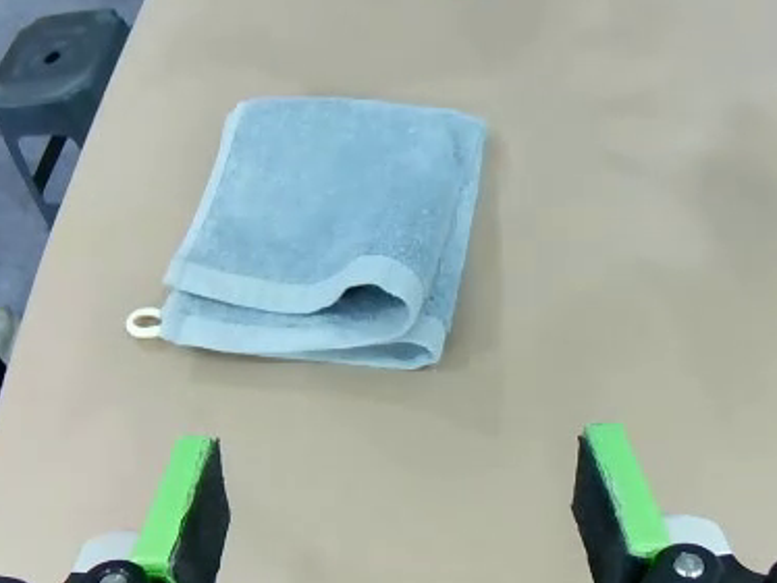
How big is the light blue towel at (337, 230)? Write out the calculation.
Real size ~ 16.9 cm
Endpoints: (197, 214), (466, 246)
Apparent size = sqrt((466 - 197)**2 + (246 - 214)**2) = 271 px
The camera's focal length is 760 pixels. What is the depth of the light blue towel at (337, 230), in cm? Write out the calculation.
Distance from the camera = focal length * real size / apparent size = 760 * 16.9 / 271 = 47.4 cm
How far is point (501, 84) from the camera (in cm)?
51.7
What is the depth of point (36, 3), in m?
2.187
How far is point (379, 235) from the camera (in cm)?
45.3
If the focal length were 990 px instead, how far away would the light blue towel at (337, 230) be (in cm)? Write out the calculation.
Distance from the camera = focal length * real size / apparent size = 990 * 16.9 / 271 = 61.7 cm
